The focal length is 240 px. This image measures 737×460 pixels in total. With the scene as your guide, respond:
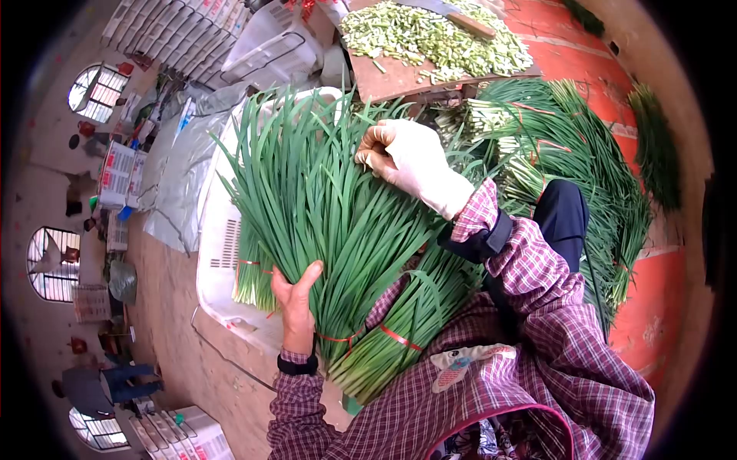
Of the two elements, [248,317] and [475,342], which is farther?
[248,317]

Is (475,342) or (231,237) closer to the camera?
(475,342)

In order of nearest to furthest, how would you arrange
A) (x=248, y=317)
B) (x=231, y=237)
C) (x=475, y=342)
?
(x=475, y=342)
(x=248, y=317)
(x=231, y=237)

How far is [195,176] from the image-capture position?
691mm

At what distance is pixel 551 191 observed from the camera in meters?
0.385

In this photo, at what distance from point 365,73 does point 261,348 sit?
2.271 feet

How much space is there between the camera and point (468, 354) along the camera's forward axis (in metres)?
0.256

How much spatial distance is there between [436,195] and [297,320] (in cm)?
25.9

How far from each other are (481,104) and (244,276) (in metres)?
0.869

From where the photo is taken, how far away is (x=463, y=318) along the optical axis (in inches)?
15.18

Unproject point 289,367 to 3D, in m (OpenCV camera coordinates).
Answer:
(-0.113, 0.210, 0.310)

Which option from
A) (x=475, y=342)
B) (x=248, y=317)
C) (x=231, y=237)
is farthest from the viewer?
(x=231, y=237)

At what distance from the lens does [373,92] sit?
41.6 centimetres

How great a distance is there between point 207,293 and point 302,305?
1.790 feet

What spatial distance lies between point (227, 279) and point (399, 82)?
80.2 cm

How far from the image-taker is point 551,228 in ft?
1.159

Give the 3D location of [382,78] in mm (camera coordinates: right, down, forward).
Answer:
(43, -323, 417)

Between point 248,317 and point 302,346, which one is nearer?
point 302,346

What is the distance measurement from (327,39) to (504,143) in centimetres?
108.4

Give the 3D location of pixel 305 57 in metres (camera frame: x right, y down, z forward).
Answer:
(-0.260, -0.803, 0.835)

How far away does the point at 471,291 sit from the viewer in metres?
0.405

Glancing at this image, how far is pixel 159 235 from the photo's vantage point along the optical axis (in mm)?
791

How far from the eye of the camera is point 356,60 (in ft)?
1.466
